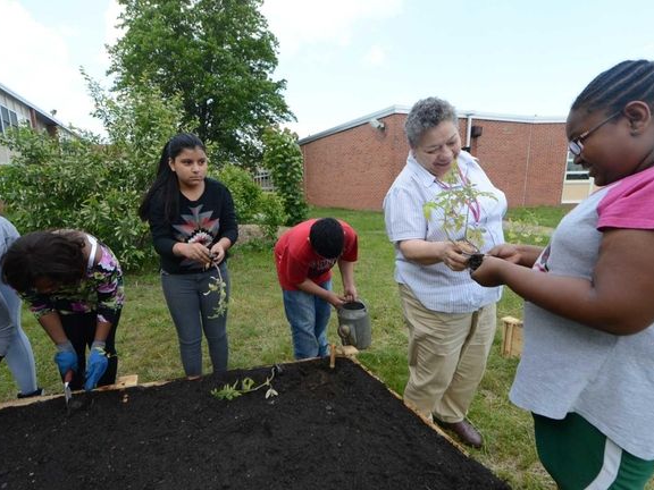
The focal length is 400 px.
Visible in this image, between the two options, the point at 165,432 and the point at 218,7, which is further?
the point at 218,7

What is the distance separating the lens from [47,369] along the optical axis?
125 inches

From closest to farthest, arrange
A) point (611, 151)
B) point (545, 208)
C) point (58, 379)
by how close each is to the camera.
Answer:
point (611, 151), point (58, 379), point (545, 208)

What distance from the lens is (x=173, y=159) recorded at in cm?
226

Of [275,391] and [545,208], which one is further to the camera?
[545,208]

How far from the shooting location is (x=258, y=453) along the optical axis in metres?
1.64

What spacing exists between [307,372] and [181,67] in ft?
59.7

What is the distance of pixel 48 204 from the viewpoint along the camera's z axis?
552cm

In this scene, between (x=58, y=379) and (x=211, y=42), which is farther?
(x=211, y=42)

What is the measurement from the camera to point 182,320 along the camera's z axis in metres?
2.39

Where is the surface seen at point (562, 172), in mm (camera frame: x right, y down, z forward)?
(9047, -2789, 16172)

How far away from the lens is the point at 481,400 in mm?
2783

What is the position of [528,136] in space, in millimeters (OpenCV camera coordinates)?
(7343, -3983, 15268)

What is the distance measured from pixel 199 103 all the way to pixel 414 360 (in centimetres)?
1869

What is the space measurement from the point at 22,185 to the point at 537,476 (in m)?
6.75

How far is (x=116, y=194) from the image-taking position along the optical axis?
542 centimetres

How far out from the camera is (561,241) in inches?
39.3

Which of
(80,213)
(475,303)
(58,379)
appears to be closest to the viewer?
(475,303)

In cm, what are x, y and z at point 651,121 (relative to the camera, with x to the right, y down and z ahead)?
(68, -26, 89)

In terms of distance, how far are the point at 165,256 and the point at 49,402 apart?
94 centimetres

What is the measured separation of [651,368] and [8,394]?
3.67m

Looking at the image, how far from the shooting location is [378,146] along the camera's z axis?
46.6 feet

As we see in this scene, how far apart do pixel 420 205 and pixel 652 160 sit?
0.98 metres
